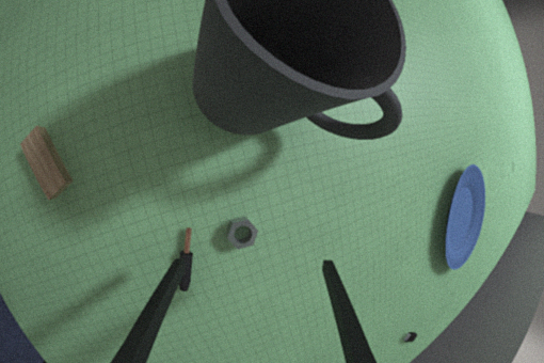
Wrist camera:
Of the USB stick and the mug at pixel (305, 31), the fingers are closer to the mug.
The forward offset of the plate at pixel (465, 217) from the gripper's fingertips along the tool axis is 6.5 inches.
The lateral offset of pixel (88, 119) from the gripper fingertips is 4.4 inches to the left.
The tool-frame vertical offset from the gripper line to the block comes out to 2.4 inches up.
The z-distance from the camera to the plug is 5.9 inches.
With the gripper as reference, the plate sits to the right.
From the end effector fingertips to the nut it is 1.9 inches.
